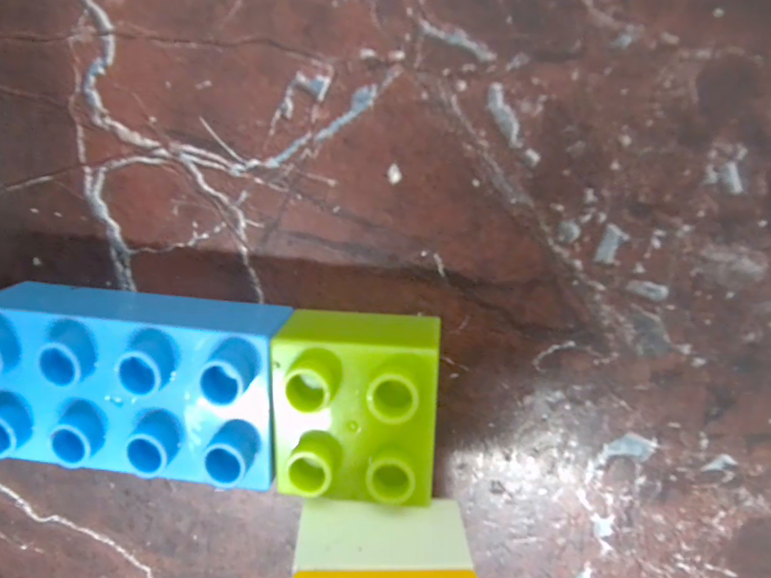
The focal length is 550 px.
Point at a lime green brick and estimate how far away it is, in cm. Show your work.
Location: (353, 366)
Endpoints: (273, 403), (435, 411)
Span in the image = sqrt((435 - 273)^2 + (411 - 403)^2) = 162 px
True span ≈ 3.1 cm
Depth = focal length * true span / span in the image = 550 * 3.1 / 162 = 10.5 cm
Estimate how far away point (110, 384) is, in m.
0.108
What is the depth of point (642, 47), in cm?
9.8
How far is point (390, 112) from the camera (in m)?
0.106
